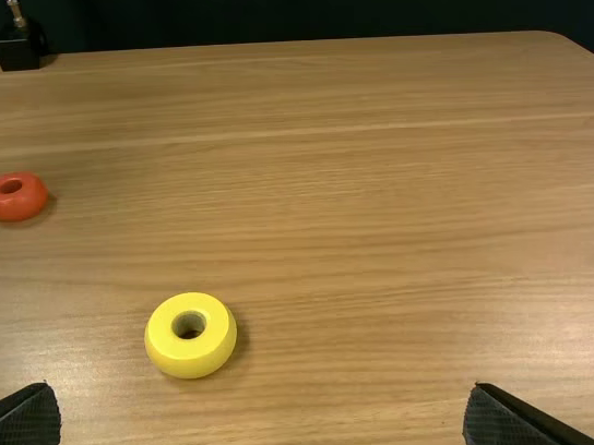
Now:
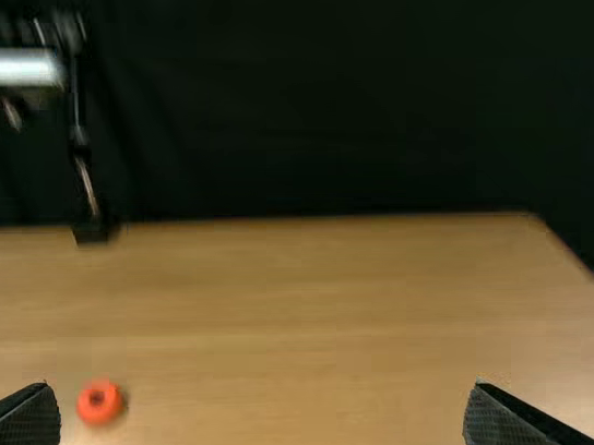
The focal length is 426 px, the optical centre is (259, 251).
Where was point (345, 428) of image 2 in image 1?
[338, 208]
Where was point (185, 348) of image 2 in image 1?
[132, 148]
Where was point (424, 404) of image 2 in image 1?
[436, 183]
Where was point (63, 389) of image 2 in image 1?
out of view
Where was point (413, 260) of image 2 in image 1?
[412, 64]
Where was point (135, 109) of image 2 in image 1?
out of view
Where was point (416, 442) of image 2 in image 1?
[429, 218]
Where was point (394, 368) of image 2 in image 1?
[397, 153]
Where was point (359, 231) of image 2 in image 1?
[347, 44]
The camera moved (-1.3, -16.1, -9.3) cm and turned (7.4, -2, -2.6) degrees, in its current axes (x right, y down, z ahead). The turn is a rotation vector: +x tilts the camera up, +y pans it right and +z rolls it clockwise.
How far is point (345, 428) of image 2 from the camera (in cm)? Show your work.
Same point in image 1: (338, 208)
Lens distortion: small
Corrected for the turn = (338, 208) rotated by (-7.4, 2, 2.6) degrees = (354, 267)
Parallax in y = 267 - 428 = -161 px
Pixels from centre = 267 - 251 = 16 px
Depth = (focal length * move down - pixels from centre * move ahead) / parallax = (426 * (-16.1) - 16 * (-9.3)) / (-161) = (-6858.6 - (-148.8)) / (-161) = -6709.8 / (-161) = 41.7 cm
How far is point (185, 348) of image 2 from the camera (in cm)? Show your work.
Same point in image 1: (132, 148)
Lens distortion: small
Corrected for the turn = (132, 148) rotated by (-7.4, 2, 2.6) degrees = (154, 200)
Parallax in y = 200 - 348 = -148 px
Pixels from centre = 200 - 251 = -51 px
Depth = (focal length * move down - pixels from centre * move ahead) / parallax = (426 * (-16.1) - (-51) * (-9.3)) / (-148) = (-6858.6 - 474.3) / (-148) = -7332.9 / (-148) = 49.5 cm
